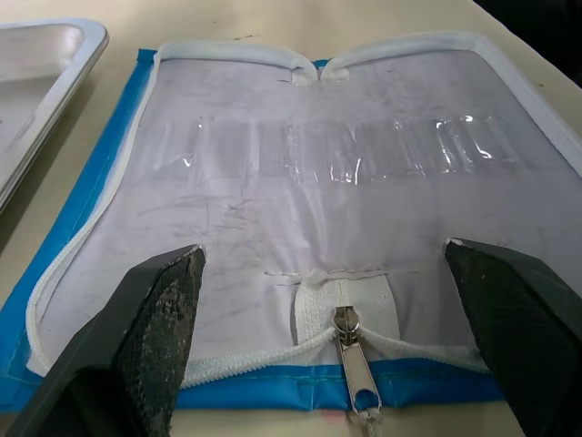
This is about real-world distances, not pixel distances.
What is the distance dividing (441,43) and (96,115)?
175 millimetres

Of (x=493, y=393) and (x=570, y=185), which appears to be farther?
(x=570, y=185)

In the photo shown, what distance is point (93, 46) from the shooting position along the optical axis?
0.185m

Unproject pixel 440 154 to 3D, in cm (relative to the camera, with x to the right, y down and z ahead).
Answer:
(5.5, -2.3, 12.9)

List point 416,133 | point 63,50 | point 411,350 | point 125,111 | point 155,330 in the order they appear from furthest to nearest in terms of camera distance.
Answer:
point 63,50 → point 125,111 → point 416,133 → point 411,350 → point 155,330

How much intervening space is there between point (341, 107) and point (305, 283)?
0.084 metres

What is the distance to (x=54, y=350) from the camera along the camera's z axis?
0.295 ft

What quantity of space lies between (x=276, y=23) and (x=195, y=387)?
21.9 centimetres

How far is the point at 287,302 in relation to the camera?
0.326 ft

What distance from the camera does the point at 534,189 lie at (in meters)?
0.115

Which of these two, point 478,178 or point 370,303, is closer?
point 370,303

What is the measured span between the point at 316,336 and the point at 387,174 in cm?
6.3

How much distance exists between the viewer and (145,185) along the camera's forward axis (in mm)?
131

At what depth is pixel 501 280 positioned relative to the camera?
0.075 m

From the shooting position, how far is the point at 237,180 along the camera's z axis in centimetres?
12.8

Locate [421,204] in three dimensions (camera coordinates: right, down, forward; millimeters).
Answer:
(42, -5, 115)

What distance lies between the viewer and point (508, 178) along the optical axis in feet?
0.392

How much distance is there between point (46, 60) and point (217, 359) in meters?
0.214

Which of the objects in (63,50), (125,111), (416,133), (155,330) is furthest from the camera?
(63,50)

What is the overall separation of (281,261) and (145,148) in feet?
0.258

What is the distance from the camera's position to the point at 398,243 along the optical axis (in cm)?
10.9

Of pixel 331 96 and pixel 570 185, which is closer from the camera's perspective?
pixel 570 185

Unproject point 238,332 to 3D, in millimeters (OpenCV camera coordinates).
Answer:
(-14, 30, 95)
